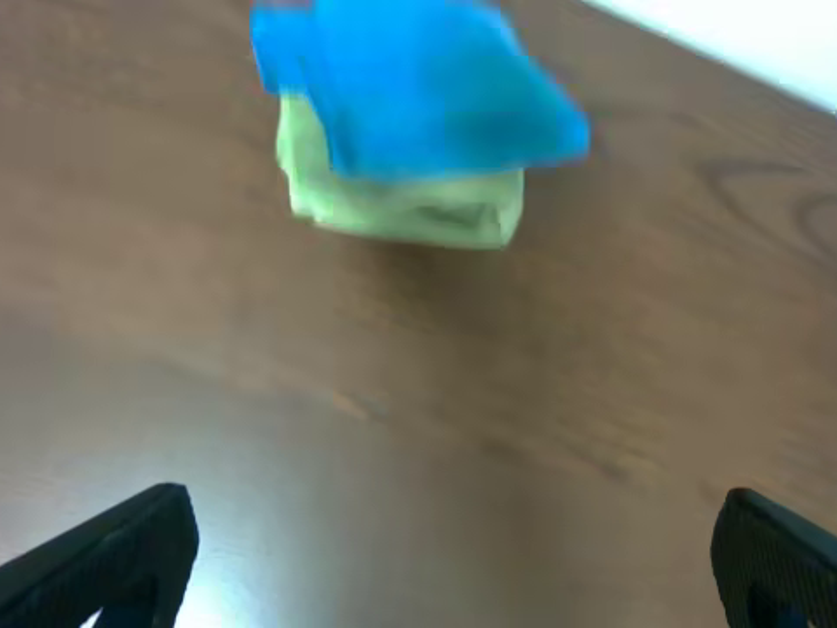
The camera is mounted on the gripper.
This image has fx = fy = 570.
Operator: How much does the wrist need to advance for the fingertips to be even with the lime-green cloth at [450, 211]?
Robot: 274mm forward.
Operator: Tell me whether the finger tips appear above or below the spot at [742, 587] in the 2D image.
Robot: Above.
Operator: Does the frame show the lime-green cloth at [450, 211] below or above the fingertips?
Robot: Above.
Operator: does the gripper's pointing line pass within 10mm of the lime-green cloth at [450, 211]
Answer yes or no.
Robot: No.
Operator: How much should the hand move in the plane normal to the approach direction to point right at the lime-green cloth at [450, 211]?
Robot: 2mm right, 25mm down.
